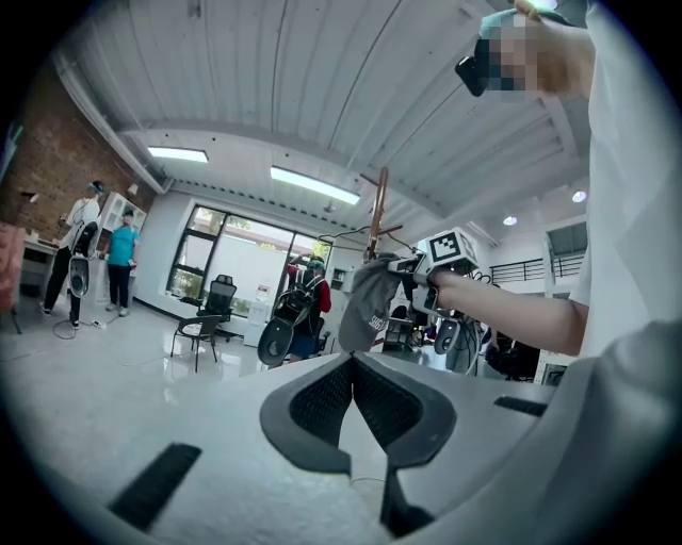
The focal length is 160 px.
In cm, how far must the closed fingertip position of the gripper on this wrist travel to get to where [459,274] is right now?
27.3

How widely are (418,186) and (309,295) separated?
209.9cm

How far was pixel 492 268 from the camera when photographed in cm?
572.7

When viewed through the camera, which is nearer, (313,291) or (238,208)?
(313,291)

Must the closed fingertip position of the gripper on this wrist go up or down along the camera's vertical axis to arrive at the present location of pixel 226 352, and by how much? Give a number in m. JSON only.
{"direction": "down", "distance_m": 1.194}

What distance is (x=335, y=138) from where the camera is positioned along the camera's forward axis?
1.564 metres

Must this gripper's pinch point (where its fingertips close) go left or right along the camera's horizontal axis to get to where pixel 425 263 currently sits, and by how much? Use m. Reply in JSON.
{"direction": "right", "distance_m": 0.148}

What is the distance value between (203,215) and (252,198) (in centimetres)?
136.3

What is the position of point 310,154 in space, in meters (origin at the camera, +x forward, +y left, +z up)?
(1.623, 0.399, 1.381)

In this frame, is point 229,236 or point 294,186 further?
point 229,236

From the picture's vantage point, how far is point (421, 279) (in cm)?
29.1

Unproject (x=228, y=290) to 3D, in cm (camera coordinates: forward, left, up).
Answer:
(259.1, 214.4, -33.2)

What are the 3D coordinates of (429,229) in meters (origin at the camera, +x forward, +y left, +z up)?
(2.643, -1.531, 0.771)

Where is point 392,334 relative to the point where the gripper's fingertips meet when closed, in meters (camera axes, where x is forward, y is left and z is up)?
(3.447, -1.120, -1.424)

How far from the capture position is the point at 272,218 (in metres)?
3.308

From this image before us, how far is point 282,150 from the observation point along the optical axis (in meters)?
1.581

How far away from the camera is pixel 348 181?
88.58 inches

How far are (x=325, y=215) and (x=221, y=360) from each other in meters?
3.240

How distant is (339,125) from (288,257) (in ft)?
9.060

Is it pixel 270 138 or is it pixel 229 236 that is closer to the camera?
pixel 270 138

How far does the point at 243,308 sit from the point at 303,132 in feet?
10.949

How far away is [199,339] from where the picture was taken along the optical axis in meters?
1.450

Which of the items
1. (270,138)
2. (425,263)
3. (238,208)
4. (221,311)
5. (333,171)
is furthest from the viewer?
(238,208)

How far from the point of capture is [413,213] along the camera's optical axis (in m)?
2.702

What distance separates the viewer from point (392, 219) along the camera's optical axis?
3092 millimetres

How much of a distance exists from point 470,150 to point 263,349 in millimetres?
3054

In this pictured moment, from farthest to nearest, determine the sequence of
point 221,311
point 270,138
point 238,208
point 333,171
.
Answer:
1. point 238,208
2. point 221,311
3. point 333,171
4. point 270,138
